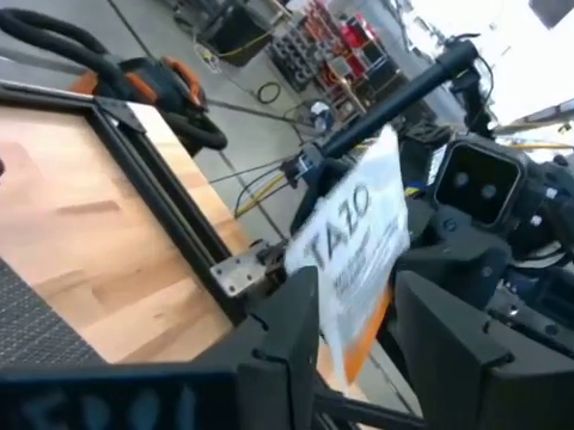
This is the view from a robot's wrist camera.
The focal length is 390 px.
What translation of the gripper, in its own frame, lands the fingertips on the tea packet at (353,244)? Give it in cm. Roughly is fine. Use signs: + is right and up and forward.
0, 0, 3
